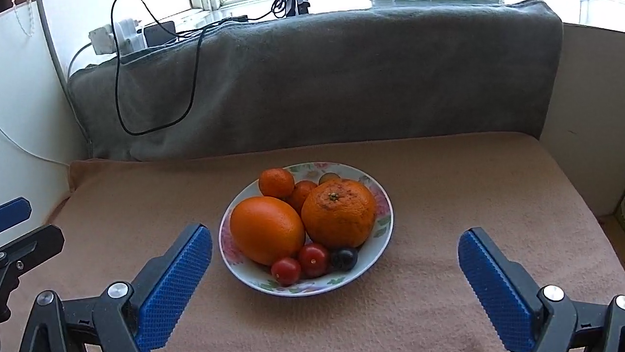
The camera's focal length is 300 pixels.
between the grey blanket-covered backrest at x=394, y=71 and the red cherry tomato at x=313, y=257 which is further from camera grey blanket-covered backrest
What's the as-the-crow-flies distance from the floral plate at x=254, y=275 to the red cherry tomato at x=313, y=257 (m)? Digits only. 0.06
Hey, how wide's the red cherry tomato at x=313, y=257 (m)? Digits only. 0.03
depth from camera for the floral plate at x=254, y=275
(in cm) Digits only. 25
